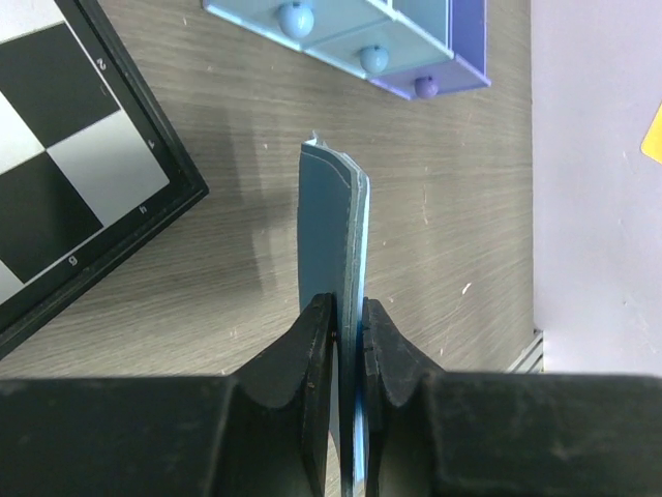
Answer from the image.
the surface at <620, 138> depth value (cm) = 65.3
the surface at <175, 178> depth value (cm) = 20.8
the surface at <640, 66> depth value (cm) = 62.5
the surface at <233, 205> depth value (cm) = 25.9
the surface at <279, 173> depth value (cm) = 28.7
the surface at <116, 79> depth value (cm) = 18.6
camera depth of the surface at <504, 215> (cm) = 61.9
